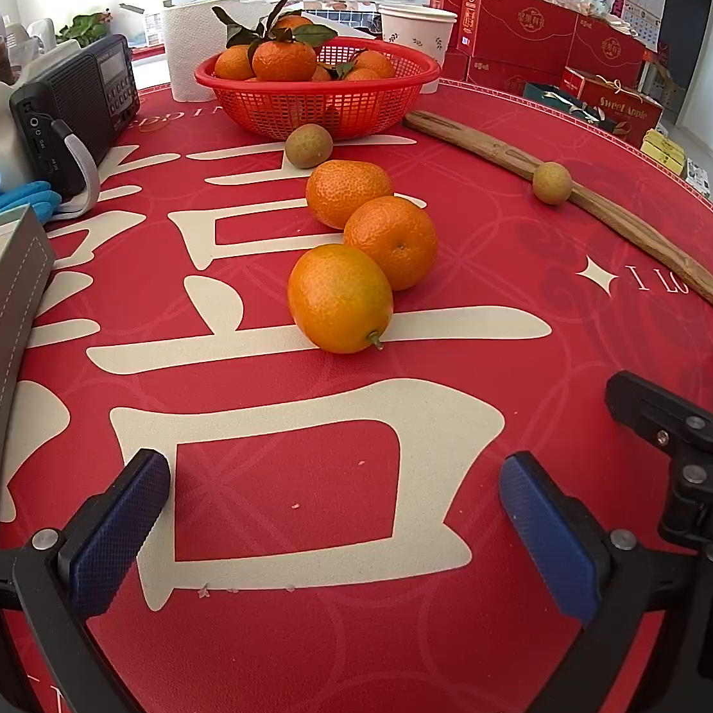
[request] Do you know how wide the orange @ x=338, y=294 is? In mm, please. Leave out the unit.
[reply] 33
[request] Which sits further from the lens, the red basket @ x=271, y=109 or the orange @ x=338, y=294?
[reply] red basket
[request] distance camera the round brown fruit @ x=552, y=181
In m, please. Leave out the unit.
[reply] 0.186
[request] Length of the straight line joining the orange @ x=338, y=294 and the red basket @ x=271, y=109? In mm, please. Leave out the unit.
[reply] 153
